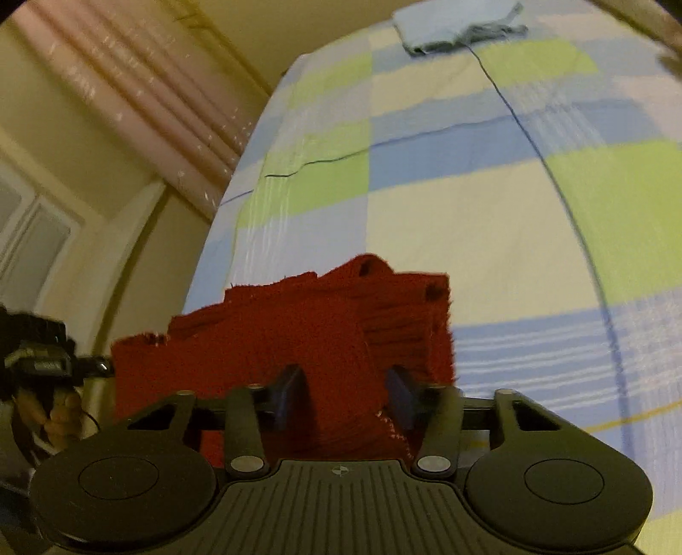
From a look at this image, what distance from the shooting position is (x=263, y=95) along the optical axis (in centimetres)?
133.6

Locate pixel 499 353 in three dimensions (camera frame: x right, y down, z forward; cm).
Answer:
(9.0, 3.3, 16.3)

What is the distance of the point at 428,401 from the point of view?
90 mm

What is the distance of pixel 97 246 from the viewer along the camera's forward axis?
47.21 inches

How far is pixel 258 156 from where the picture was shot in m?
0.405

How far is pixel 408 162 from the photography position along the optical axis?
0.876 ft

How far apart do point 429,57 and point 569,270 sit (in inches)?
15.62

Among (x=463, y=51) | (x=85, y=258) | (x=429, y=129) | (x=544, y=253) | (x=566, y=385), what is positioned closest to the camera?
(x=566, y=385)

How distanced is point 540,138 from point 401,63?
11.24 inches

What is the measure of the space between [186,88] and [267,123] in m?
0.835

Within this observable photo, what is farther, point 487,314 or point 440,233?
point 440,233

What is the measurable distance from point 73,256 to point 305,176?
5.456 ft

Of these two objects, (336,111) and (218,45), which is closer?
(336,111)

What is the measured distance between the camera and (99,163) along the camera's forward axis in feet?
3.391

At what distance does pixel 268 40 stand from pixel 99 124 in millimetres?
822

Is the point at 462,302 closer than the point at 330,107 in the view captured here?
Yes

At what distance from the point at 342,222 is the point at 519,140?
179 millimetres

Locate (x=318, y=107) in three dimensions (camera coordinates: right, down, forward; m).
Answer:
(-0.033, -0.273, 0.407)

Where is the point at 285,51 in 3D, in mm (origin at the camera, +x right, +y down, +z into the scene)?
(-256, -1119, 1140)

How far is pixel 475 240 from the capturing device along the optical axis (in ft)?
0.663

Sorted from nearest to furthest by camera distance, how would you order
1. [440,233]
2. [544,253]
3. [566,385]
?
[566,385]
[544,253]
[440,233]

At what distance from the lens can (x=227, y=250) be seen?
0.317 metres

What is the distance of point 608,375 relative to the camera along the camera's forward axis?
12.4cm
